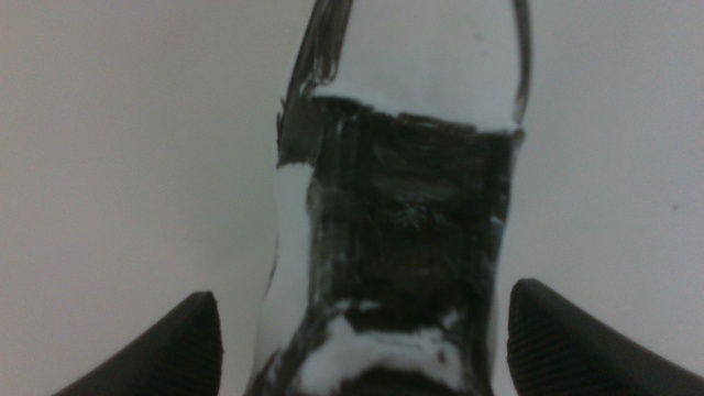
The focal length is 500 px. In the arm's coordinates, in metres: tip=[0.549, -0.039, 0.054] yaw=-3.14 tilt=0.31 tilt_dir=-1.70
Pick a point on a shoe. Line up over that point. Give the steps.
Shoe: pixel (402, 209)
Going straight down, the gripper lands at: (373, 320)
Offset right in the picture ≈ 0.004 m
Offset up in the picture ≈ 0.030 m
Picture right, in the arm's axes = (cos(yaw), sin(yaw)) = (cos(-3.14), sin(-3.14)) = (-1.000, -0.002)
Picture up, in the arm's axes = (-sin(yaw), cos(yaw)) = (0.002, -1.000)
Move = offset right · picture right + offset up · picture up = 0.004 · (-1.000, -0.002) + 0.030 · (0.002, -1.000) = (-0.004, -0.030) m
New position = tip + move = (0.549, -0.039) + (-0.004, -0.030) = (0.545, -0.069) m
Length of the move = √((-0.004)² + (-0.030)²) = 0.030 m
Lined up before moving (within 0.02 m)? 0.030 ≥ 0.02, so no
